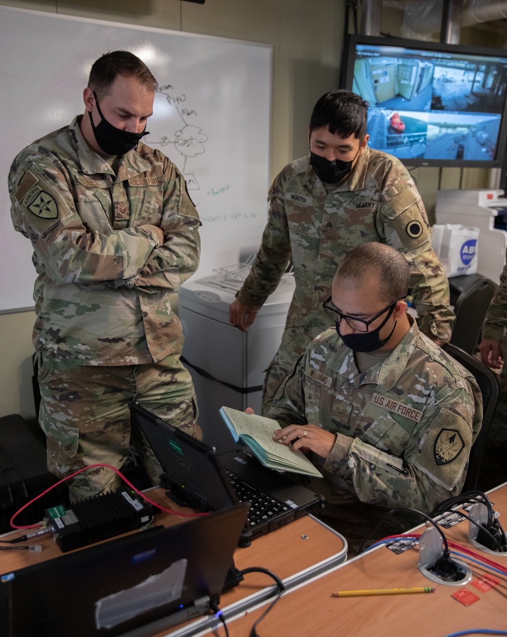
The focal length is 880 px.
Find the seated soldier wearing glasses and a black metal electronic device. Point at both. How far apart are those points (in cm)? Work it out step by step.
Seated soldier wearing glasses: pixel (378, 403), depth: about 193.9 cm
Black metal electronic device: pixel (98, 518), depth: about 168.4 cm
Offset across the image: about 60.7 cm
Depth offset = 193.9 - 168.4 = 25.5 cm
Straight-line distance = sqrt(offset across the image^2 + depth offset^2) = sqrt(60.7^2 + 25.5^2) = 65.8 cm
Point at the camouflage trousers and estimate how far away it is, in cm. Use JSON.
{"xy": [106, 416], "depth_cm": 228.7}
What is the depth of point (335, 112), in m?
2.329
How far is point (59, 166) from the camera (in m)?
2.167
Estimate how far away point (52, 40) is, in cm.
292.6
